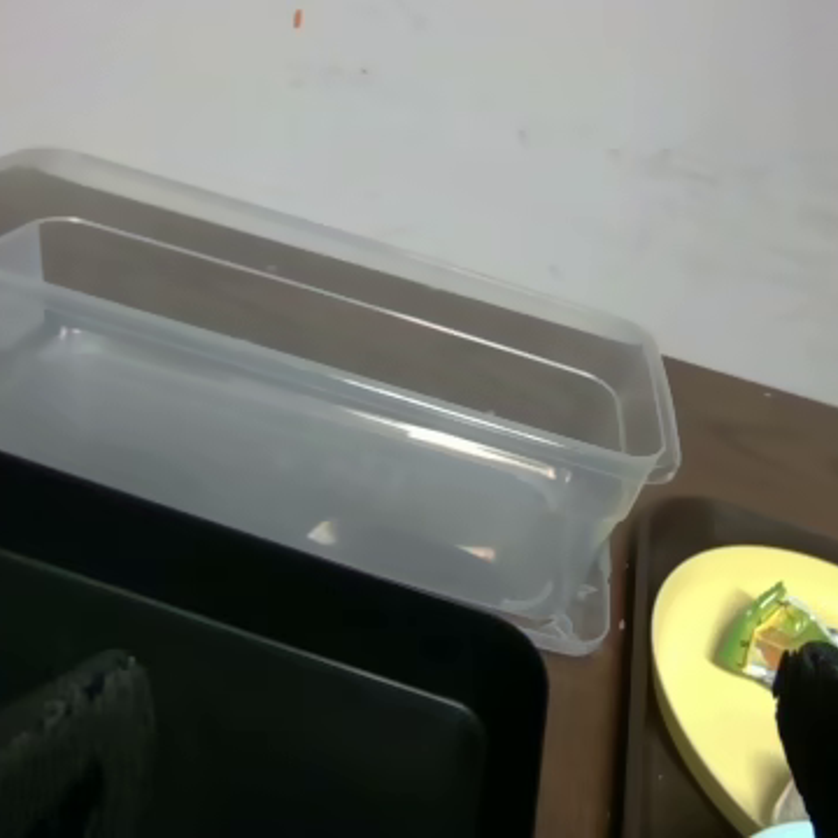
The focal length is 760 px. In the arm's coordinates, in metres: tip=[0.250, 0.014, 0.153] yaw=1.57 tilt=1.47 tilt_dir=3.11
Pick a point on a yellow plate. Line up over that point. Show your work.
Yellow plate: pixel (715, 701)
Where the gripper would land: below the image
Error right in the image ~ 0.156 m
Error up in the image ~ 0.143 m
Image right, in the arm's axes = (cos(yaw), sin(yaw)) = (cos(1.57), sin(1.57)) = (0.001, 1.000)
Image up, in the arm's axes = (-sin(yaw), cos(yaw)) = (-1.000, 0.001)
Move = error right * image right + error up * image up = 0.156 * (0.001, 1.000) + 0.143 * (-1.000, 0.001) = (-0.143, 0.156) m
Goal = tip + move = (0.250, 0.014) + (-0.143, 0.156) = (0.107, 0.170) m
Distance to move = sqrt((-0.143)**2 + 0.156**2) = 0.212 m
Lined up before the move (within 0.02 m)? 0.212 >= 0.02, so no
